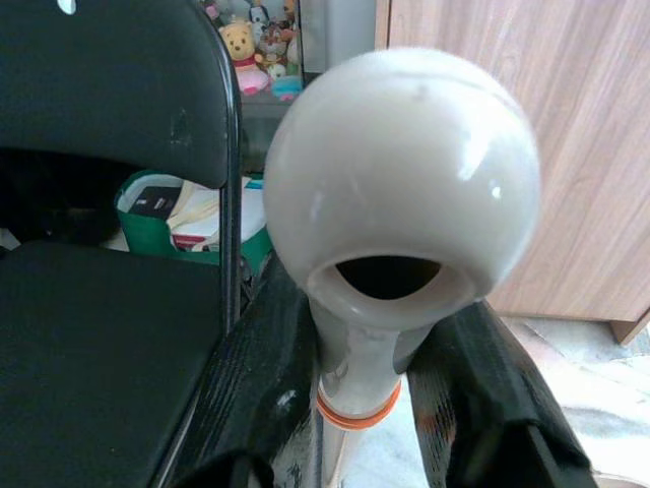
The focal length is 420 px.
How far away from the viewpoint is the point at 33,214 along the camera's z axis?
0.904 meters

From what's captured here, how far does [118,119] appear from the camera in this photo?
379mm

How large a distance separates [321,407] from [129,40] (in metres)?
0.365

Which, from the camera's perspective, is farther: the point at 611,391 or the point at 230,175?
the point at 611,391

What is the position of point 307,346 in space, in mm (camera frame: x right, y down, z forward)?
(-3, 16, 65)

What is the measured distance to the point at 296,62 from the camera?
84.4 centimetres

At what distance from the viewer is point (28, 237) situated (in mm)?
921

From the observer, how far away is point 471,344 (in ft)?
0.212

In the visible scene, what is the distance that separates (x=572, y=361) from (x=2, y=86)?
1.024m

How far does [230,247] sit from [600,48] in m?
0.478

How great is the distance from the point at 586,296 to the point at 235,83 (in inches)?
29.98

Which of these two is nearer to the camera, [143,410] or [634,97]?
[143,410]

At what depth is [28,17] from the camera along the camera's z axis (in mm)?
360

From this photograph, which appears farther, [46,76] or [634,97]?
[634,97]

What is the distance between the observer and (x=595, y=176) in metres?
0.603

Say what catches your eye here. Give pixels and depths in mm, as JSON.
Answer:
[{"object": "rounded white knob", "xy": [403, 198], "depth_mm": 56}]

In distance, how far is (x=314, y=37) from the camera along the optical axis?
88.7 cm

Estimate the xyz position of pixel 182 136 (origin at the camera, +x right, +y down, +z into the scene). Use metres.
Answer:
(-0.131, -0.097, 0.370)
